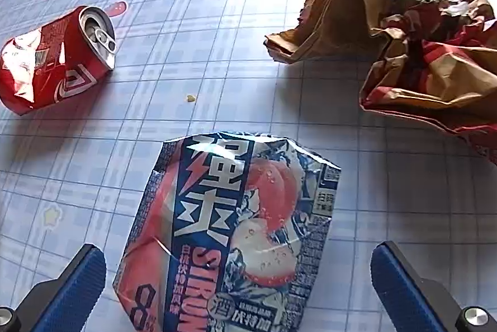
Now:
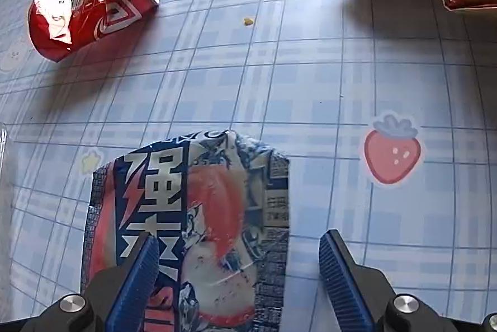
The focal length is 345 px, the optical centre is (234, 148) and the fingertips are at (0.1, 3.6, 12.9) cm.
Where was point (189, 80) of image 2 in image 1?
[136, 150]
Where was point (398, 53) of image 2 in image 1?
[318, 139]
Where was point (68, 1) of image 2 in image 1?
[32, 58]
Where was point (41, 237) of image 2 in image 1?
[8, 278]
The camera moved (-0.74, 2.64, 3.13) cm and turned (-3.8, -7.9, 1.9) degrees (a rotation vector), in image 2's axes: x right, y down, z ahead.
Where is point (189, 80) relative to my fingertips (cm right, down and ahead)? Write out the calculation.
In image 1: (136, 150)
Lens distortion: small
With the camera's turn undone = (136, 150) rotated by (3.8, 7.9, -1.9) degrees = (185, 130)
Disparity in y = 130 − 80 = 50 px
Pixels from centre = 130 − 148 = -18 px
Depth = (focal length × move down − pixels from centre × move ahead) / disparity = (345 × 2.64 − (-18) × 3.13) / 50 = (910.8 − (-56.34)) / 50 = 967.14 / 50 = 19.3 cm
Right of the camera = (x − centre x) × depth / focal length = (189 − 234) × 19.3 / 345 = -2.5 cm
Down from the camera = (y − centre y) × depth / focal length = (80 − 148) × 19.3 / 345 = -3.8 cm
Offset = (right, down, depth) − fingertips = (-2.5, -3.8, 19.3) − (0.1, 3.6, 12.9) = (-2.6, -7.4, 6.4) cm
Between the fingers? no
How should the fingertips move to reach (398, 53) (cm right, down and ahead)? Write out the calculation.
In image 1: (318, 139)
Lens distortion: too large to triangulate
Estimated depth ≈ 14.8 cm
Right of the camera ≈ 7.9 cm
Down from the camera ≈ -4.6 cm
Offset = (right, down, depth) − fingertips = (7.9, -4.6, 14.8) − (0.1, 3.6, 12.9) = (7.8, -8.2, 1.9) cm
Between the fingers? no
